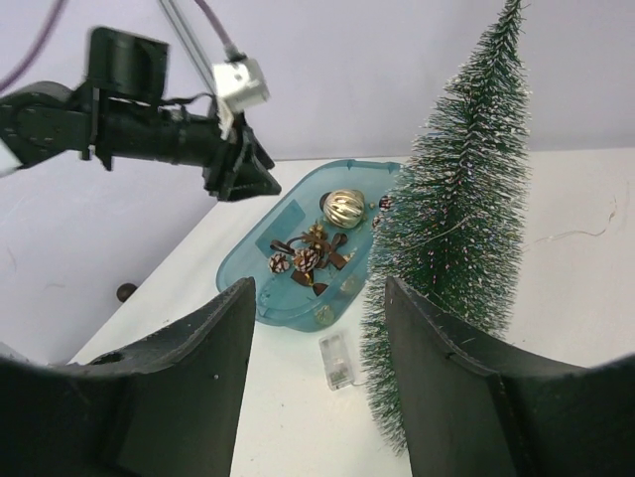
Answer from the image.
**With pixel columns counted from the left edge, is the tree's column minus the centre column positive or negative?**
positive

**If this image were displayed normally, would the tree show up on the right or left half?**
right

